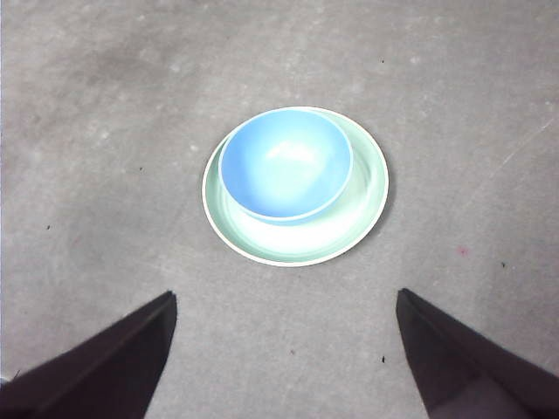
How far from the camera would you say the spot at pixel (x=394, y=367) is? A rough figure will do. 14 in
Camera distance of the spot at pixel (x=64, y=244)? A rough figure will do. 17 in
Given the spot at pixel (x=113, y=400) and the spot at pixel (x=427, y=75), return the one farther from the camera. the spot at pixel (x=427, y=75)
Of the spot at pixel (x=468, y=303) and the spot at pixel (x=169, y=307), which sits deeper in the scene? the spot at pixel (x=468, y=303)
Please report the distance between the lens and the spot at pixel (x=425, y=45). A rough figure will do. 21 in
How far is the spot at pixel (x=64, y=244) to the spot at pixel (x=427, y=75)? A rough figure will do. 19 in
